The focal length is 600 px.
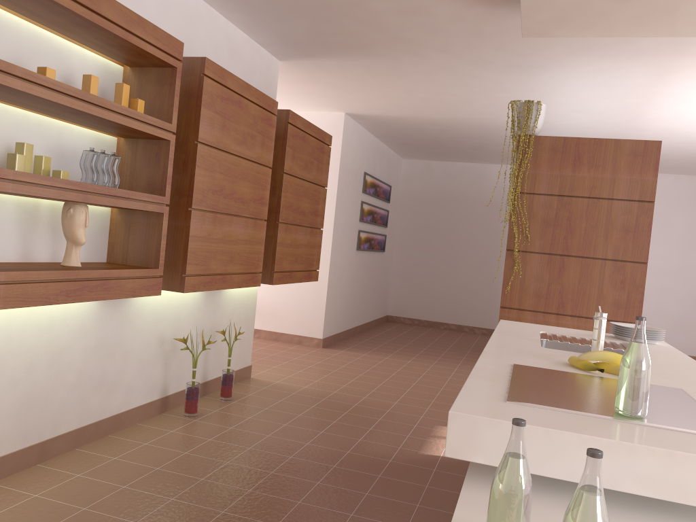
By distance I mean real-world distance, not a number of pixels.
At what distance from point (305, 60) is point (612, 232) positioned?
2.55 m

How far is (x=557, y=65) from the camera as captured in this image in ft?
13.6

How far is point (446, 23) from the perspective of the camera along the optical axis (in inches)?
141

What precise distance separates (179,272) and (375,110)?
141 inches

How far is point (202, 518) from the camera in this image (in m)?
2.37

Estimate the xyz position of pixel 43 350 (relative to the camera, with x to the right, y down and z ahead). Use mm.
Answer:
(-1364, 401, 2702)

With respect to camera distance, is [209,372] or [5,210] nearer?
[5,210]

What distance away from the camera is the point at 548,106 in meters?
5.25

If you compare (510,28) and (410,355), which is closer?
(510,28)

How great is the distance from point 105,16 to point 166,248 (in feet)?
3.84

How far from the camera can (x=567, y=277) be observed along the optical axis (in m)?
4.07

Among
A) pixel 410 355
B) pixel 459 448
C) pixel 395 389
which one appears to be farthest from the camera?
pixel 410 355

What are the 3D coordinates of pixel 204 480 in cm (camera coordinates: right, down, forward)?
(-65, 100, 274)

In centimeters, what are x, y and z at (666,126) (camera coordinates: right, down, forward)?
(294, -124, 556)

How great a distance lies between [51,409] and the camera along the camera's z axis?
2782mm

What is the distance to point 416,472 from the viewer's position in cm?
310

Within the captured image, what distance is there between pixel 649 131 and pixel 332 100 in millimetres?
3069

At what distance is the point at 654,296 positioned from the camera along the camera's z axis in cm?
818

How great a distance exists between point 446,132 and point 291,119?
3114mm

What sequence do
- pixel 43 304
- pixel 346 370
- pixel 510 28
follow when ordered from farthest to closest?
pixel 346 370
pixel 510 28
pixel 43 304

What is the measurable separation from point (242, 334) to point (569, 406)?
3.03 meters

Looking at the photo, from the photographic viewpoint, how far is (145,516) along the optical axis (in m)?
2.35

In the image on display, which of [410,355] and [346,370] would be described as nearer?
[346,370]
